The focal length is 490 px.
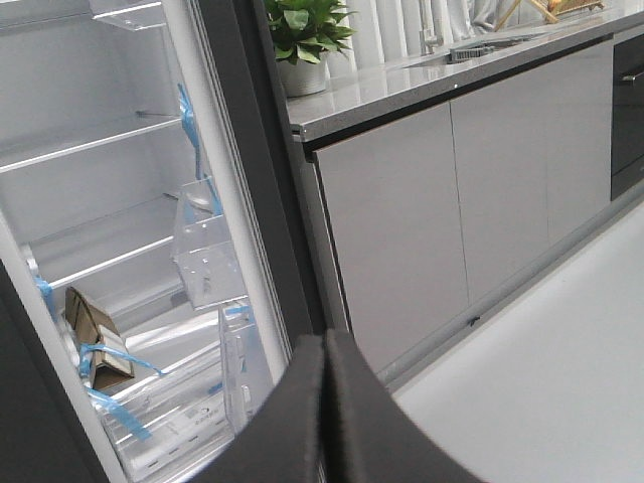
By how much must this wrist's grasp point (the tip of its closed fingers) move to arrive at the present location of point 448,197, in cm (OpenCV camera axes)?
(39.6, -14.0, 148.3)

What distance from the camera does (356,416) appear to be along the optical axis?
0.256ft

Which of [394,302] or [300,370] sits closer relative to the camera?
[300,370]

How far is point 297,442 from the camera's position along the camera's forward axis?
7.1 centimetres

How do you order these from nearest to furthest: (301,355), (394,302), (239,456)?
1. (239,456)
2. (301,355)
3. (394,302)

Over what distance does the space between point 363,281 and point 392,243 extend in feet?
0.509

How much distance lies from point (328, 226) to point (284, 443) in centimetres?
120.5

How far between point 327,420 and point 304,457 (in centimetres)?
2.5

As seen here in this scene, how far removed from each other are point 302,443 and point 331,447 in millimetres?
19

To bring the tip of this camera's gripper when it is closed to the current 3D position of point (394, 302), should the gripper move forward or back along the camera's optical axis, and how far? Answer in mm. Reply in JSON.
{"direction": "forward", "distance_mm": 1356}

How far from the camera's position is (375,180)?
4.530 feet

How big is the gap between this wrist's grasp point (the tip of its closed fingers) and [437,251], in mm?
1511

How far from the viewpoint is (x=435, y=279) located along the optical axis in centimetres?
158.8

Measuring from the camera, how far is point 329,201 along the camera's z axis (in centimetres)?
127.5

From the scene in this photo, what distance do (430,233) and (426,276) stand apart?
0.440 feet

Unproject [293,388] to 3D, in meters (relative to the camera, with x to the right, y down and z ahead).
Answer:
(-0.006, 0.028, 0.087)

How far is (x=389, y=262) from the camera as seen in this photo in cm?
145.0

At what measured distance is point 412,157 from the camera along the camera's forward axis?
1.466 metres

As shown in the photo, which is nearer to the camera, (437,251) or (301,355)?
(301,355)

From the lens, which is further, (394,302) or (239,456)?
(394,302)

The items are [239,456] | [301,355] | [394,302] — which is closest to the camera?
[239,456]

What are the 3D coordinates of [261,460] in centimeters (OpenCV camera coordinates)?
(-0.9, 3.1, 6.7)

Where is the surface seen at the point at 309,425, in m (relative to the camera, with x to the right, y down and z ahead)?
(-0.003, 0.030, 0.076)

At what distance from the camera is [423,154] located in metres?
1.498

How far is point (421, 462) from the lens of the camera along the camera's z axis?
6.5cm
